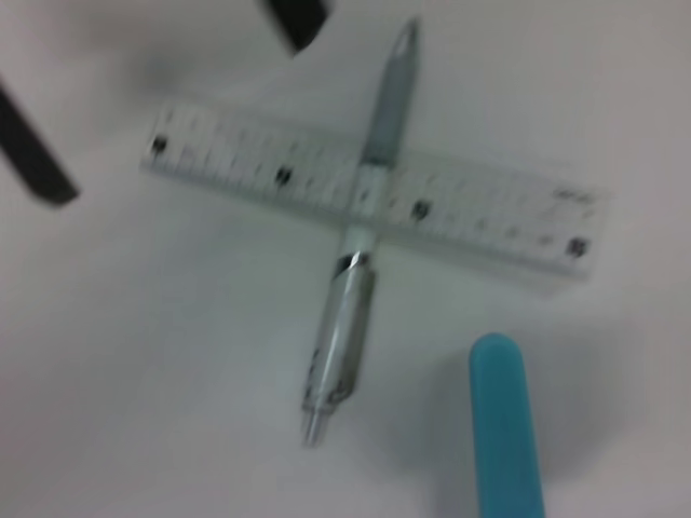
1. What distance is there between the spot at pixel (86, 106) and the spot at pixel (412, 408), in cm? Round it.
about 16 centimetres
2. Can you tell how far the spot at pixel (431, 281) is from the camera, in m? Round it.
about 0.23 metres
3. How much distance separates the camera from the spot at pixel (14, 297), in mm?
about 238 millimetres
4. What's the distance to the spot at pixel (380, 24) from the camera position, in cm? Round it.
about 24 centimetres
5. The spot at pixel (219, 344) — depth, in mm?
about 228 millimetres
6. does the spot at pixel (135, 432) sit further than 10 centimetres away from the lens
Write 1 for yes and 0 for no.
1
